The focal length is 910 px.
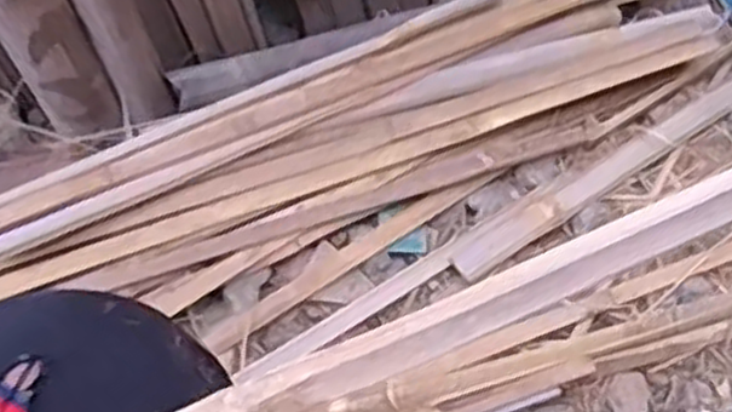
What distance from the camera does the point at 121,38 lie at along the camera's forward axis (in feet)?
3.059

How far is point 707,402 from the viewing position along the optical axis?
2.665 feet

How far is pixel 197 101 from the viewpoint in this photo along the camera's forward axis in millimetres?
980

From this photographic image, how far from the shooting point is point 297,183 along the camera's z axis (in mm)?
946

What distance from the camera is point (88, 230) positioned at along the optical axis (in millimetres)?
936

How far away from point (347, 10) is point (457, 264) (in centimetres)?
32.0

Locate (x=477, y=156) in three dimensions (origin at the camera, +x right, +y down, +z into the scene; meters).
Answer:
(0.116, -0.050, 0.941)

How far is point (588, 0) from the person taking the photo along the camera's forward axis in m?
1.005

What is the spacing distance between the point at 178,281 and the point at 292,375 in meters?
0.560

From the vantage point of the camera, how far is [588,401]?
82.3 centimetres

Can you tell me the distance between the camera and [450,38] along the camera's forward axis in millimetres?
987

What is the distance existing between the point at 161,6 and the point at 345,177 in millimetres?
245

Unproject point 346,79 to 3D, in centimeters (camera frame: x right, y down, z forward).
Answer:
(-1.4, -12.7, 97.0)

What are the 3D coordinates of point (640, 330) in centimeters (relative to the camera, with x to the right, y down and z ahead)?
(25.9, 11.6, 82.6)

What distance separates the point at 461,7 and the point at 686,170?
29.8cm

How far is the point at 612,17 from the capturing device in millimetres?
1004
